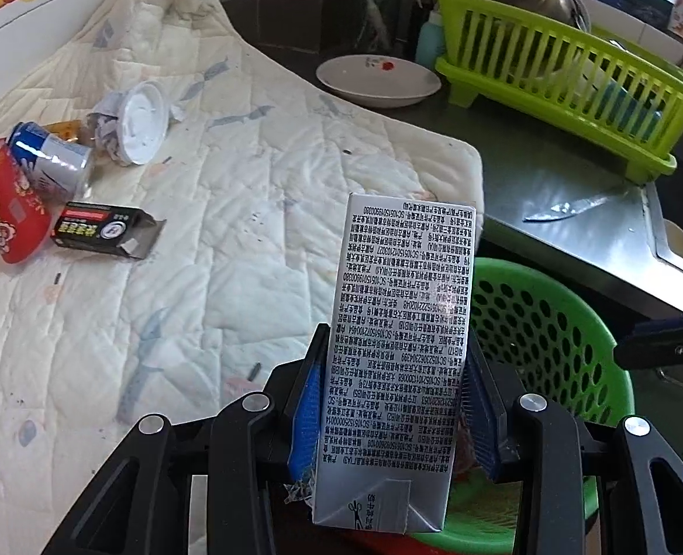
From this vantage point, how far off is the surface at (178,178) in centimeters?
The distance between the camera and the surface at (178,178) comes out to 34.0 cm.
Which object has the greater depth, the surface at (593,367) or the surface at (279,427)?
Of the surface at (593,367) and the surface at (279,427), the one farther from the camera is the surface at (593,367).
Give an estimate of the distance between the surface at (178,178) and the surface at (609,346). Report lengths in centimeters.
The 3D distance between the surface at (178,178) and the surface at (609,346) comes to 46.1 cm.
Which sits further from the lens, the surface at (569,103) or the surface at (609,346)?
Measured from the camera, the farther of the surface at (609,346) and the surface at (569,103) is the surface at (569,103).
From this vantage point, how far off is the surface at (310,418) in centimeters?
The surface at (310,418) lies at roughly 8.6 cm from the camera.
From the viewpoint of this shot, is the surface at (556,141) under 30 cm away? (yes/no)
no
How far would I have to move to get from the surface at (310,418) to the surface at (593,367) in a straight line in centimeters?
The segment joining the surface at (310,418) and the surface at (593,367) has a length of 32.6 cm.
